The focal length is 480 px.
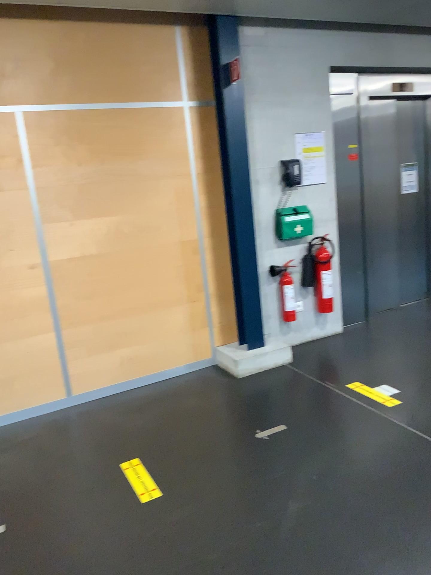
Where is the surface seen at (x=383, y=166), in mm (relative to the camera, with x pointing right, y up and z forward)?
(1649, 1119, 4645)

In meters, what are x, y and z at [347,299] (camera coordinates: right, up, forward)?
(1.25, -0.16, 4.46)

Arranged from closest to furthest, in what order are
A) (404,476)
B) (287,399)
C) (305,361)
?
(404,476) → (287,399) → (305,361)

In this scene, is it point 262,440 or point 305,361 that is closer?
point 262,440

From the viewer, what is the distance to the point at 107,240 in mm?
3441

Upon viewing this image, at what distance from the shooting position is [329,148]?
13.6 ft

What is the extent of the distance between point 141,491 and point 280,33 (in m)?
3.40

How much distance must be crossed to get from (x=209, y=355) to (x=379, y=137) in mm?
2649

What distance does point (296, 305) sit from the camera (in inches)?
163

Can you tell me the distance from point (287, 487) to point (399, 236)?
11.0 feet

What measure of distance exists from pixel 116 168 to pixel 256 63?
4.53ft

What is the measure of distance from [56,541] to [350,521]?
50.1 inches

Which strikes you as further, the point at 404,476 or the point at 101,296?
the point at 101,296

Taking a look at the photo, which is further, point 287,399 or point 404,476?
point 287,399

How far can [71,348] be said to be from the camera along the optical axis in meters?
3.43

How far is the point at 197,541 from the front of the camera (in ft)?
6.57

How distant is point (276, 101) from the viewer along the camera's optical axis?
12.6ft

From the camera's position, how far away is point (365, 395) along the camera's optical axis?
311 centimetres

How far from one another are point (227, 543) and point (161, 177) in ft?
8.13

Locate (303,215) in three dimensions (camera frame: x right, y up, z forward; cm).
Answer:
(74, 54, 396)

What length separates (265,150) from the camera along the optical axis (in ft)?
12.6

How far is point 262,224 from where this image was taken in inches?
152

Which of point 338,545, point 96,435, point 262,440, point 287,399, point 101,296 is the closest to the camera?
point 338,545
